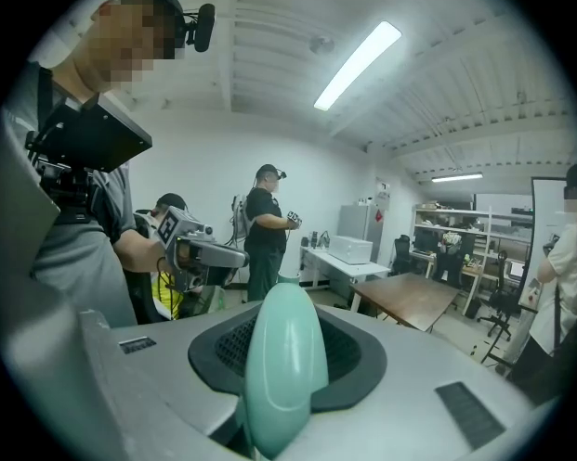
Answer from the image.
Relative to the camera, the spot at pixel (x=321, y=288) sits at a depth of 8 feet.
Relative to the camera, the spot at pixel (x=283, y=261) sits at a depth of 8 feet.
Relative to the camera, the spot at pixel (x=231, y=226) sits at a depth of 7 feet.
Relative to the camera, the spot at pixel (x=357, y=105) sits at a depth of 5 feet.
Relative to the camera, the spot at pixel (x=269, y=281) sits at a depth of 5 feet.
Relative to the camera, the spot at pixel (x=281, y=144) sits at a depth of 7 feet.
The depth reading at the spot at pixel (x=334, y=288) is 8 feet.
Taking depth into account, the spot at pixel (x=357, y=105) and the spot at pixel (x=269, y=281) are 9 feet apart.
